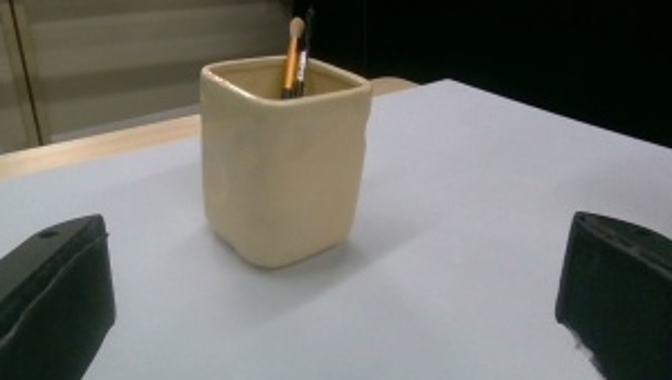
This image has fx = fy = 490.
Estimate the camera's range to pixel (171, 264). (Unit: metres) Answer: 0.293 m or so.
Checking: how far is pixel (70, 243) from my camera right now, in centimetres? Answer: That's 7.6 cm.
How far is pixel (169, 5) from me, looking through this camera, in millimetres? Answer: I'd say 1492 mm.
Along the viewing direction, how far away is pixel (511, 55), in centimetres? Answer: The depth is 125.2 cm.
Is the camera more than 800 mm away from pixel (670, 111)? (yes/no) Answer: Yes
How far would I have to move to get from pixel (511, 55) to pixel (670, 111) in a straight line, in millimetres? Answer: Straight line: 362 mm.
